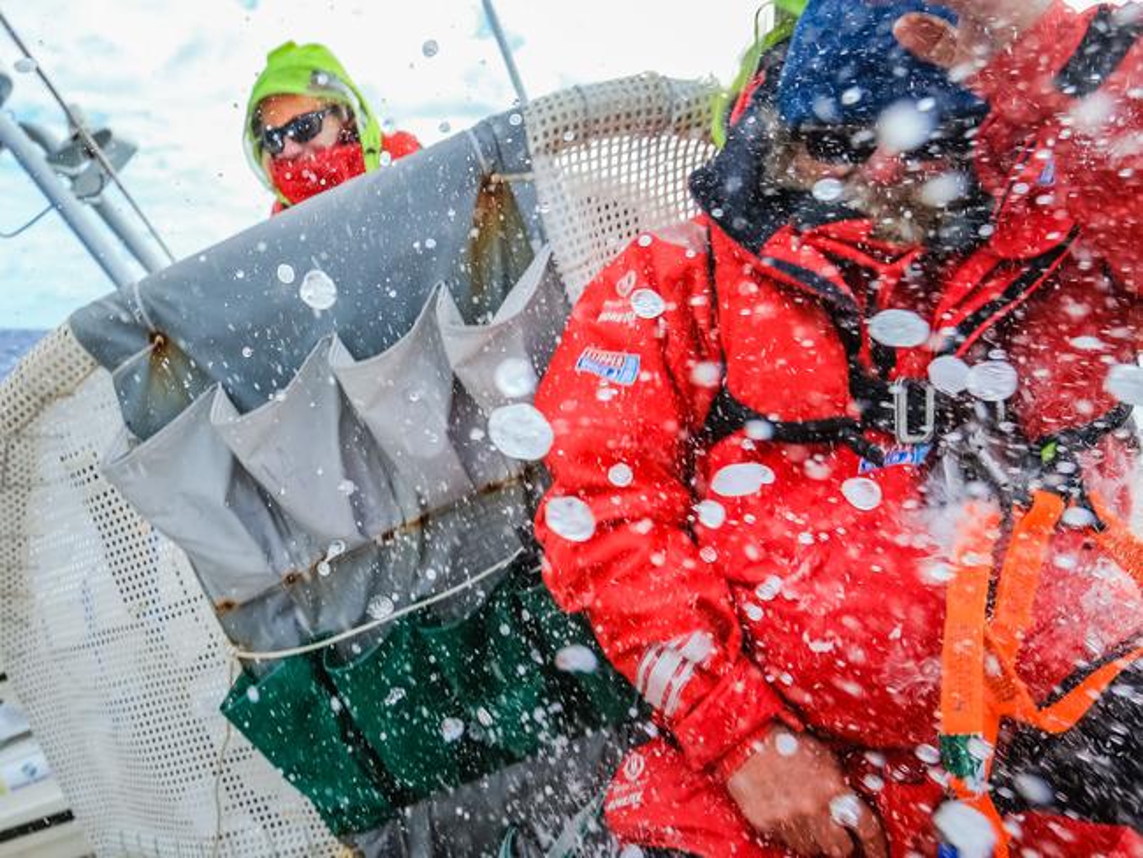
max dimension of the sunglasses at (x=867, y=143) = 14.6 cm
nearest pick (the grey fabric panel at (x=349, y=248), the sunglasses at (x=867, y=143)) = the sunglasses
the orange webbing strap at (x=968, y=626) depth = 64.9 cm
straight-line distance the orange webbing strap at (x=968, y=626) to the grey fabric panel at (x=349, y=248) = 76.0 cm
